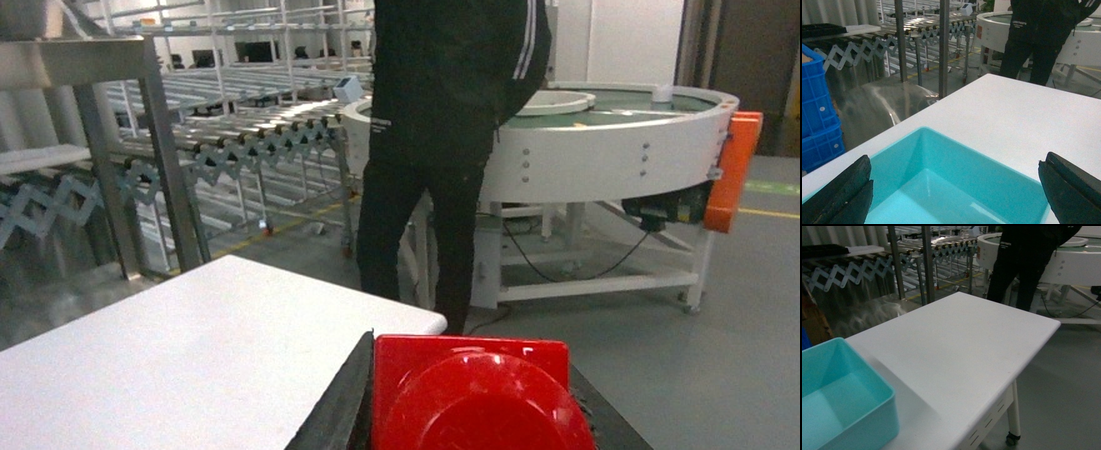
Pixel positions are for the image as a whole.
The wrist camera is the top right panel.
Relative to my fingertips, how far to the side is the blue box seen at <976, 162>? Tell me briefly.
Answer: Maybe 2.0 inches right.
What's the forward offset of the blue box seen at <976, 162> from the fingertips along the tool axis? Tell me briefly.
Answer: Approx. 7.0 inches.
